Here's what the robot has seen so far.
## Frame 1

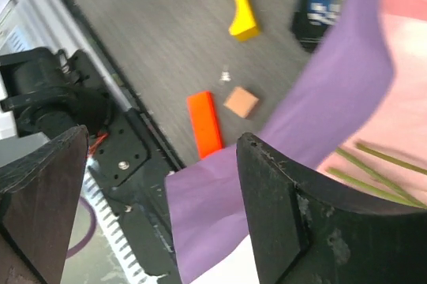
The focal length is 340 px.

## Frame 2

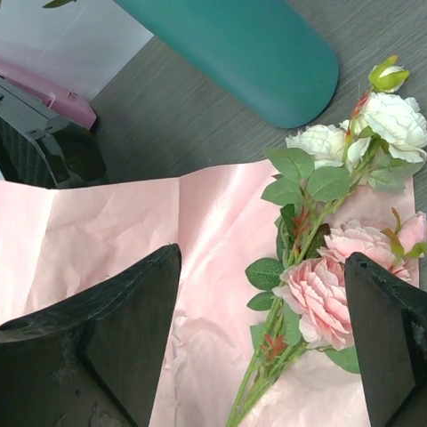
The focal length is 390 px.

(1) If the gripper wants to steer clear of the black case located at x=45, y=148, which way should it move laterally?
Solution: right
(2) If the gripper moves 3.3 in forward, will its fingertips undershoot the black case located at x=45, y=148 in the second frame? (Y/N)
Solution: Y
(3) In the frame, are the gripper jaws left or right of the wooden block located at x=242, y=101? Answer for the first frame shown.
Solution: left
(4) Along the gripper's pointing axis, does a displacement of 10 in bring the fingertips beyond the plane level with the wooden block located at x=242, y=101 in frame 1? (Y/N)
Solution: Y
